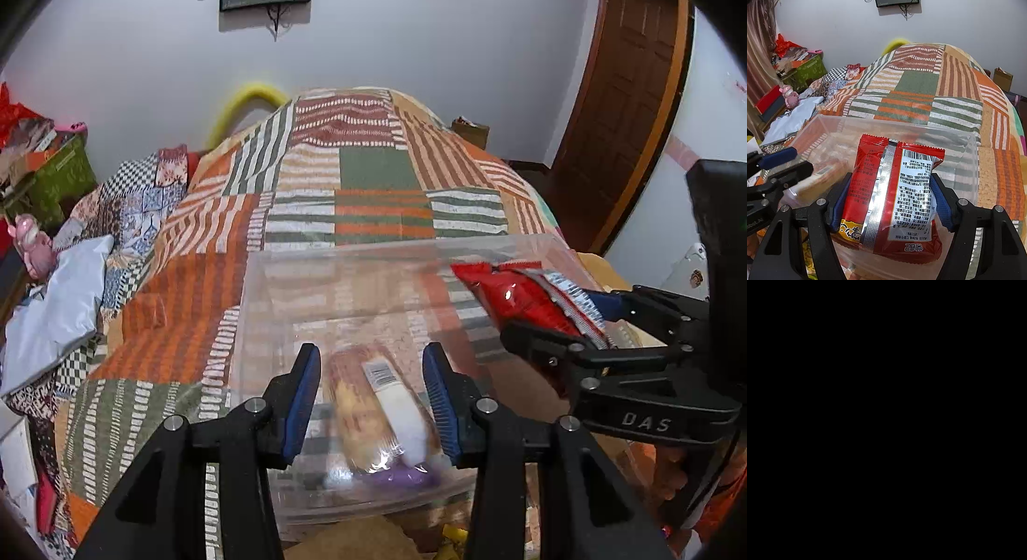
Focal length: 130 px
The spot at (873, 244) is at a depth of 6 centimeters.
Relative to the camera, the spot at (892, 69) sits at a depth of 39 centimeters.
The red snack packet located at (895, 194) lies at roughly 8 centimeters from the camera.
From the lens, the spot at (951, 222) is about 6 centimeters away.
Comparing how far the spot at (941, 51) and the spot at (875, 32) are from the camera, the farther is the spot at (875, 32).
